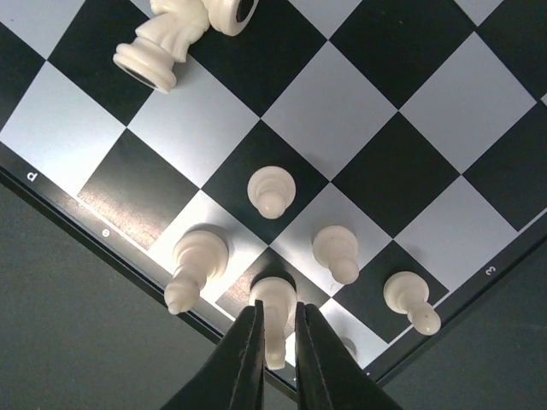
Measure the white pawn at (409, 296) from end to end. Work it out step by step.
Physical size ≈ 2.3 cm
Edges: (389, 279), (440, 322)
Apparent size = √((440 − 389)² + (322 − 279)²) = 67 px
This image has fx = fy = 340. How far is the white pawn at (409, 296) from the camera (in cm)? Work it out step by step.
Distance = focal length × physical size ÷ apparent size = 340 × 2.3 ÷ 67 = 11.7 cm
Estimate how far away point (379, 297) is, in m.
0.13
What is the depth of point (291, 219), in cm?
11.8
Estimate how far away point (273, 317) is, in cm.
10.5
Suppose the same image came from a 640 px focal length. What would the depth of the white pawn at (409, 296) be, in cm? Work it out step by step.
Distance = focal length × physical size ÷ apparent size = 640 × 2.3 ÷ 67 = 22.0 cm
